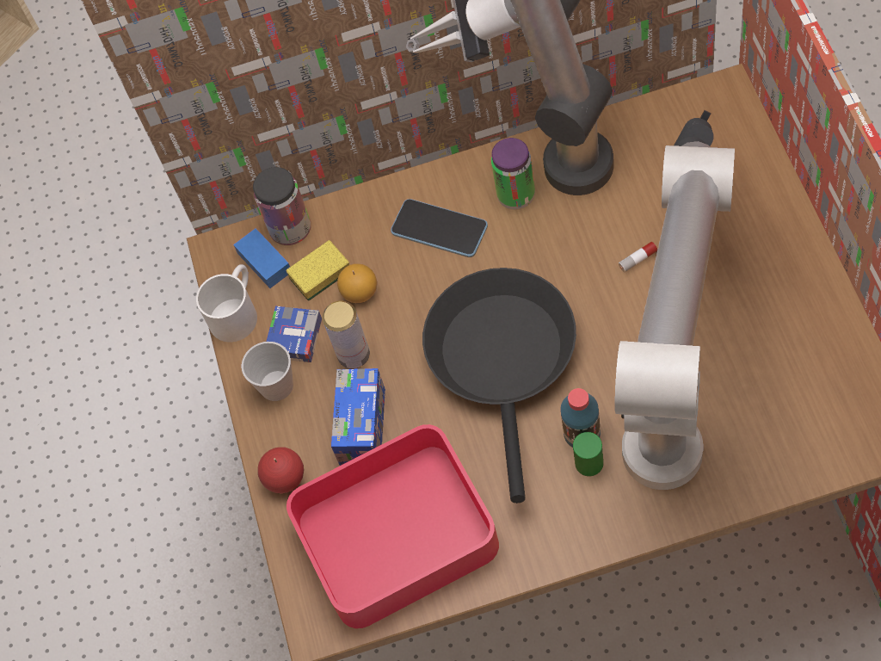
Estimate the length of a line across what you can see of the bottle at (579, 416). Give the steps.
Actual size ≈ 5.3 cm
Edges: (562, 419), (598, 414)
Size in pixels = sqrt((598 - 562)^2 + (419 - 414)^2) = 36 px
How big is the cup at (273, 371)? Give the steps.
Actual size ≈ 9.1 cm
Edges: (250, 348), (291, 389)
Size in pixels = sqrt((291 - 250)^2 + (389 - 348)^2) = 58 px
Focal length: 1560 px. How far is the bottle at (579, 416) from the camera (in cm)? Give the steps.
Depth = focal length * actual size / size in pixels = 1560 * 5.3 / 36 = 229.7 cm
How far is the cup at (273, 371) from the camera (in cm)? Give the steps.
Depth = focal length * actual size / size in pixels = 1560 * 9.1 / 58 = 244.8 cm
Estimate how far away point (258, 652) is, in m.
3.006
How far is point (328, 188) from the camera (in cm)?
292.2
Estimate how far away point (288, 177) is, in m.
2.504
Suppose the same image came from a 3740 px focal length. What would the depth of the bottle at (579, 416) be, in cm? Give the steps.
Depth = focal length * actual size / size in pixels = 3740 * 5.3 / 36 = 550.6 cm
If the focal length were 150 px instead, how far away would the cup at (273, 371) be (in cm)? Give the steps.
Depth = focal length * actual size / size in pixels = 150 * 9.1 / 58 = 23.5 cm
